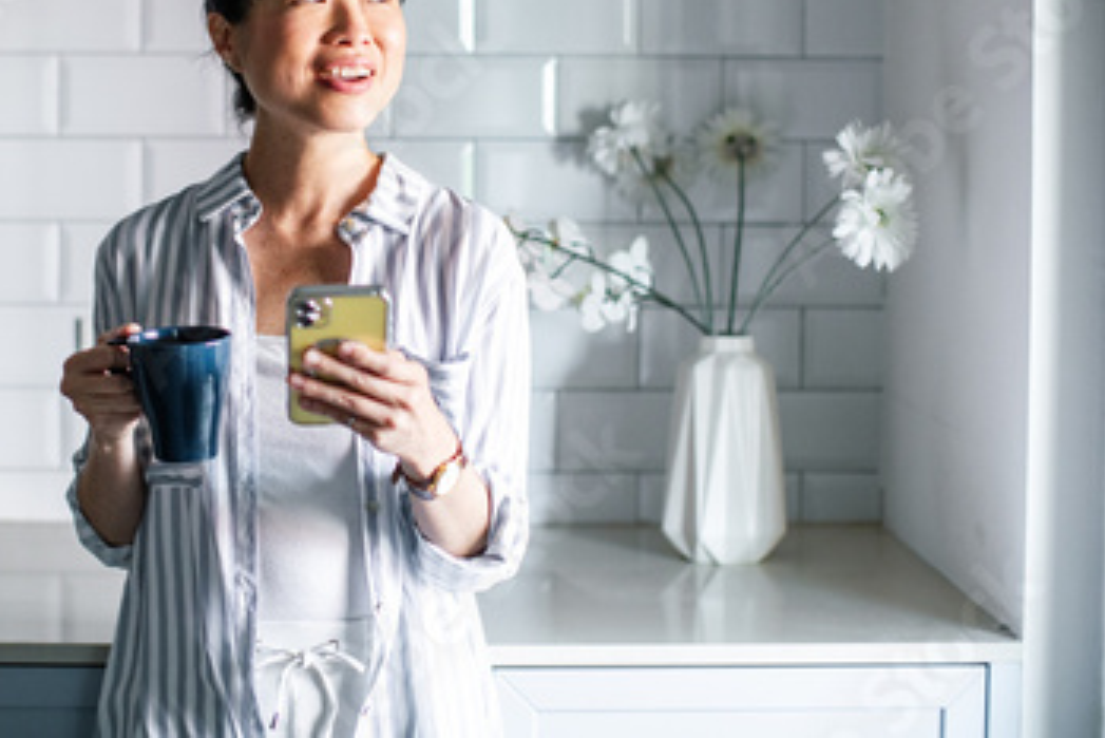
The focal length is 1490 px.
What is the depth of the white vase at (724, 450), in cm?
184.8
